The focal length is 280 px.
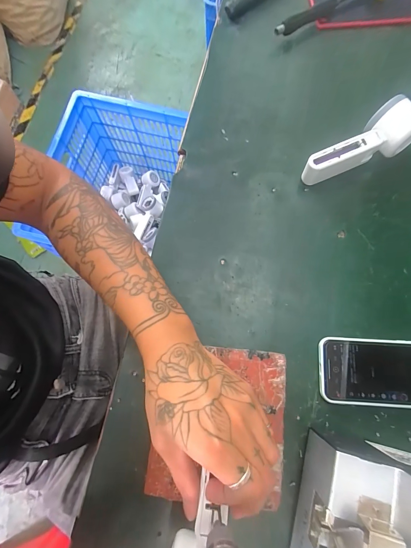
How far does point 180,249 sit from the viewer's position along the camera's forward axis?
37.0 cm

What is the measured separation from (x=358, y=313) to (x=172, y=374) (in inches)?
9.74

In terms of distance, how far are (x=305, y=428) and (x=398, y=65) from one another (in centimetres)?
56.5

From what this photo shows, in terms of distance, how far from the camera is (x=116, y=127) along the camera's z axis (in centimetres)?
93.9

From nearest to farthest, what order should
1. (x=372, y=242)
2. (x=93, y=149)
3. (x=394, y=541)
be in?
1. (x=394, y=541)
2. (x=372, y=242)
3. (x=93, y=149)

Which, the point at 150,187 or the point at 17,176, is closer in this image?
the point at 17,176

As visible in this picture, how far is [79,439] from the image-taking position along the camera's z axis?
0.412 meters

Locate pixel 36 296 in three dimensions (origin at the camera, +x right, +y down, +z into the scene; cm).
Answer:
(-24.2, 3.4, 40.9)

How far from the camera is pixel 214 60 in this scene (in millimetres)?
448

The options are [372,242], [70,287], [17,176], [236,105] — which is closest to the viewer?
[17,176]

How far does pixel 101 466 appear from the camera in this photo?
0.300 m

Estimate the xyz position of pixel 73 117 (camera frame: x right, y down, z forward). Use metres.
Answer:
(-0.397, -0.473, 0.882)

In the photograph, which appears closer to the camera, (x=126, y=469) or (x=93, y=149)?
(x=126, y=469)

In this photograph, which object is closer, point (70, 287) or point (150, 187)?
point (70, 287)

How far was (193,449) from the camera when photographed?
0.652 feet

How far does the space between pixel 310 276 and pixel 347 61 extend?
35.3cm

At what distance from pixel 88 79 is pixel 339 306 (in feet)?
5.393

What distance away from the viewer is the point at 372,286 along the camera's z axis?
1.132ft

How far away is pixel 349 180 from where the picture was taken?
1.266 ft

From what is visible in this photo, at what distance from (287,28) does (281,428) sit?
573 mm

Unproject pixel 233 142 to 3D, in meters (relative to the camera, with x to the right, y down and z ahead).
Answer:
(0.043, -0.192, 0.411)

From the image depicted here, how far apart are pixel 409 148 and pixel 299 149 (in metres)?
0.157

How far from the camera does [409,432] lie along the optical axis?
11.56 inches
